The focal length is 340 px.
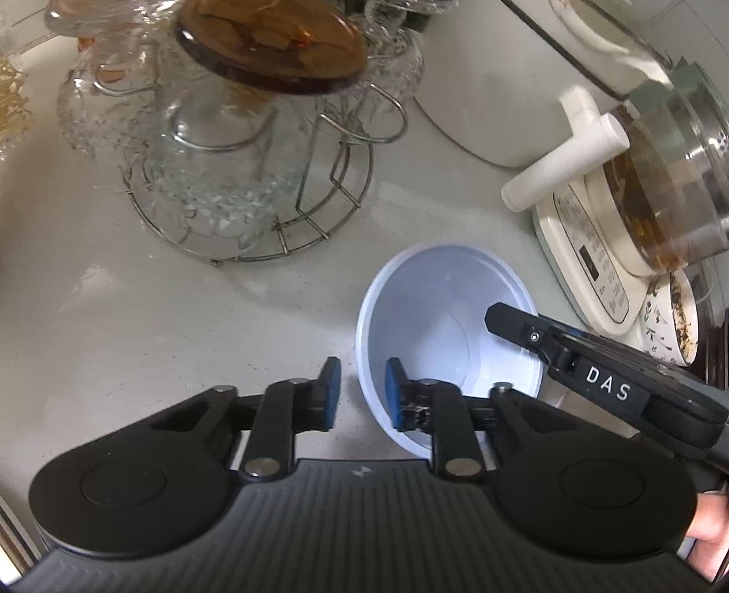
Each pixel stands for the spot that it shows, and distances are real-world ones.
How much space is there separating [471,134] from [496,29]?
0.095 metres

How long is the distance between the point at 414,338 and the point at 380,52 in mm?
160

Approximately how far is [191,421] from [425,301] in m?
0.148

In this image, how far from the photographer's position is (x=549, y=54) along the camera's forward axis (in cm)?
15.1

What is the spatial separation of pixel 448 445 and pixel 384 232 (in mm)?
167

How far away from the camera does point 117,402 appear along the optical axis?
0.142 metres

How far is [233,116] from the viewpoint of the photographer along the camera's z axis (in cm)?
9.7

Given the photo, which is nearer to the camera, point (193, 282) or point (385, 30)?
point (385, 30)

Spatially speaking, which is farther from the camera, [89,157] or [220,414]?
[89,157]

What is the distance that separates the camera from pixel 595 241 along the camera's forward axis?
25.1 centimetres

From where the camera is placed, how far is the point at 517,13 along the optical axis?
0.467 ft

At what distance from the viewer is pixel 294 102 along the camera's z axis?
0.102m

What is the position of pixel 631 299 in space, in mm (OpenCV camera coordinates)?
(263, 13, 258)

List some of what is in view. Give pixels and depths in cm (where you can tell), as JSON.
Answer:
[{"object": "patterned bowl", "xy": [670, 329]}, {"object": "pale blue bowl", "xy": [438, 319], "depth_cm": 20.6}]

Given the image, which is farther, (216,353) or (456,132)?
(456,132)

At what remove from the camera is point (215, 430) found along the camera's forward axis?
0.236ft

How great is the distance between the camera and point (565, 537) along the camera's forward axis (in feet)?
0.119

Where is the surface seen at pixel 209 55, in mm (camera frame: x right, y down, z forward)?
(-37, -55, 62)
